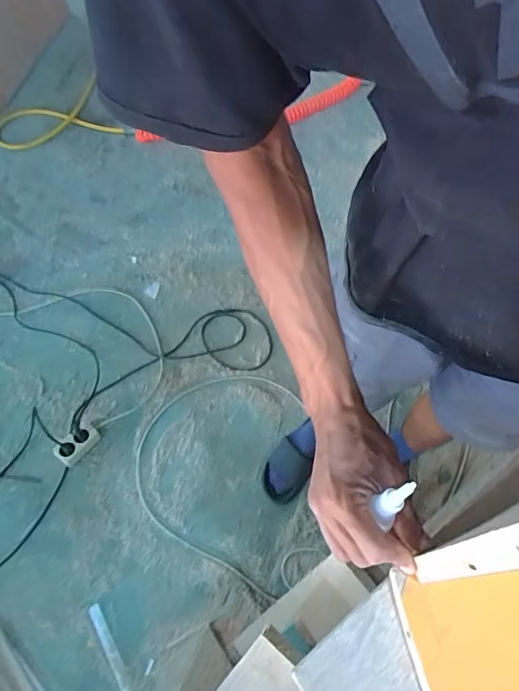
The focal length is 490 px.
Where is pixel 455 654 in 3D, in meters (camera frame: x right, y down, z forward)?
(0.144, 0.226, 0.359)

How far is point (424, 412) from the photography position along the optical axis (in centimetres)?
100.2

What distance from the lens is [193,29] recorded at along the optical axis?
27.8cm

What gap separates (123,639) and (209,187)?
1.303 metres

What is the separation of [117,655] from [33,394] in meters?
0.663

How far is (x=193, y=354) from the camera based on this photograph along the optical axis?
4.538 feet

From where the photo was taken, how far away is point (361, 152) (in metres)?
1.764

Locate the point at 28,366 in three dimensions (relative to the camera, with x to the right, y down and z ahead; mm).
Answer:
(-641, 56, 1378)

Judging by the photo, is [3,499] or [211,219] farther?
[211,219]

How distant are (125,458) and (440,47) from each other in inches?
46.80

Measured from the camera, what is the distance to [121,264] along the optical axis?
151.2 cm

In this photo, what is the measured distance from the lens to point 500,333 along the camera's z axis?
416mm

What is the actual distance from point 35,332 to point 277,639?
114.3cm

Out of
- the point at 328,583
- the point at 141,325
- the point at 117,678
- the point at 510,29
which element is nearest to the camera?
the point at 510,29

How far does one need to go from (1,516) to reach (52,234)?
0.835 m

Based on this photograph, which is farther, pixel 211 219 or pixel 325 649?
pixel 211 219

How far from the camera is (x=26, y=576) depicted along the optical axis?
3.707 feet

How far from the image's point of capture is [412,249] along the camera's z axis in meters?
0.410

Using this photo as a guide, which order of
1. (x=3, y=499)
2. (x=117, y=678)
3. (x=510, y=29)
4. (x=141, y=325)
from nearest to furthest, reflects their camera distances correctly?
(x=510, y=29), (x=117, y=678), (x=3, y=499), (x=141, y=325)

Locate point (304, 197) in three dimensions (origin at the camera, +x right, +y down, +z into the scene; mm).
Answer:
(39, -127, 412)

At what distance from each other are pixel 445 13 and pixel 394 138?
6.39 inches

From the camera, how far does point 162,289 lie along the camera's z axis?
1.480 m

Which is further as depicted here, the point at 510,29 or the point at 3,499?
the point at 3,499
